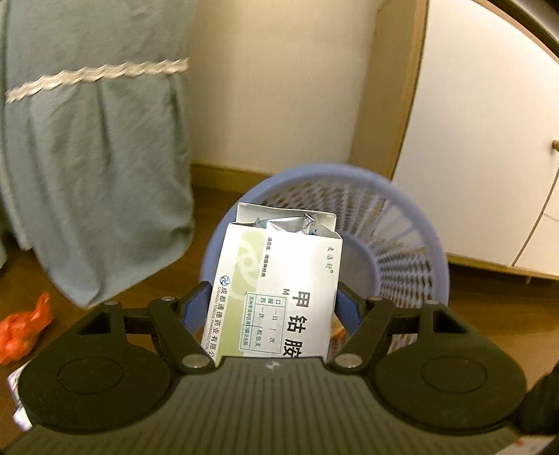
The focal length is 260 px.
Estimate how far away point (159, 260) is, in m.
0.469
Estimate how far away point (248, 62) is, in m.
0.574
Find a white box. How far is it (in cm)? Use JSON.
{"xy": [272, 300], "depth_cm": 12.1}
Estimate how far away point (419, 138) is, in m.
0.360
